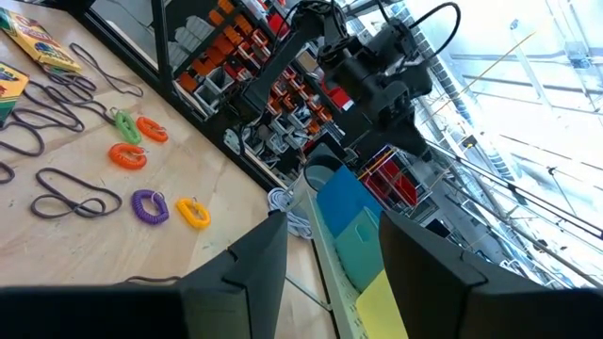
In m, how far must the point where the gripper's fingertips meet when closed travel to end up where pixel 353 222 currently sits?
0.270

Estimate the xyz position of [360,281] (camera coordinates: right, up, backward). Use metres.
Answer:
(0.060, -0.115, -0.317)

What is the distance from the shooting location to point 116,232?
31.0cm

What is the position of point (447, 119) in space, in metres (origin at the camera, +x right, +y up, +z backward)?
(1.934, 0.694, -4.064)

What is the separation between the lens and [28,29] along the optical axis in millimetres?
421

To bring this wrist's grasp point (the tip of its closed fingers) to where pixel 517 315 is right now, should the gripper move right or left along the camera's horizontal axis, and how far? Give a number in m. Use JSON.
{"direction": "right", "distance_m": 0.022}

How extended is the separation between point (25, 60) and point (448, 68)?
4363 millimetres

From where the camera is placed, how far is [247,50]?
2579 mm

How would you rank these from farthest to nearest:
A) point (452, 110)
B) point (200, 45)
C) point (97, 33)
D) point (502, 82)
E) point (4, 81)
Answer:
point (452, 110), point (502, 82), point (200, 45), point (97, 33), point (4, 81)

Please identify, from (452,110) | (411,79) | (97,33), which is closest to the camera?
(411,79)

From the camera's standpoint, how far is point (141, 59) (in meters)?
0.675

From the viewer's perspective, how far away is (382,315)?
25.2 cm

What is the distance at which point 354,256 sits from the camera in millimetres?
333

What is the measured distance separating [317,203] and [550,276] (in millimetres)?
4868

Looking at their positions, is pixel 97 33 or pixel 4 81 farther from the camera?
pixel 97 33

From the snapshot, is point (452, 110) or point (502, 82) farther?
point (452, 110)

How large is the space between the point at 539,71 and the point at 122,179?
12.442 feet

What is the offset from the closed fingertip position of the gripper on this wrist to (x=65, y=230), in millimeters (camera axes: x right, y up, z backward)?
(-221, -34, -158)

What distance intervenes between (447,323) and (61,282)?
28.2 centimetres

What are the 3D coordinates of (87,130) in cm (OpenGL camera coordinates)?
(-27.7, 5.2, -38.6)

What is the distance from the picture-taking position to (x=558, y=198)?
12.473 ft

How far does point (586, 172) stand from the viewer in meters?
3.237

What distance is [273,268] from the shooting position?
0.261 feet

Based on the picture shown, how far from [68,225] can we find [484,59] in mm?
4194

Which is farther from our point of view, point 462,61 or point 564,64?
point 462,61

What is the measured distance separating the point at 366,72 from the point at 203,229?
1.130ft

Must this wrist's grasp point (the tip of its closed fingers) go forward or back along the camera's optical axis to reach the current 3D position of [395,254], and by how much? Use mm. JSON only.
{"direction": "back", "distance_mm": 19}
